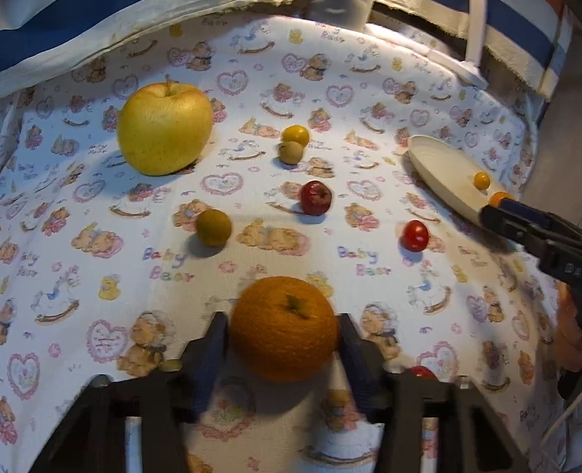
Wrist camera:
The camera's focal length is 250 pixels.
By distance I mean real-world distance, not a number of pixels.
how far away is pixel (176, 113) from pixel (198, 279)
12.5 centimeters

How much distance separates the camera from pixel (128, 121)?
15.1 centimeters

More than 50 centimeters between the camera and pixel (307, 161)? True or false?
false

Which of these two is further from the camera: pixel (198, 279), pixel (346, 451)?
pixel (198, 279)

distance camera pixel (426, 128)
32.1 centimeters

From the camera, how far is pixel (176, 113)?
15.9 centimeters

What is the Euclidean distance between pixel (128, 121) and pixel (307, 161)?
17.2 centimeters

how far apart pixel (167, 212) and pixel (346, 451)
19.1 centimeters

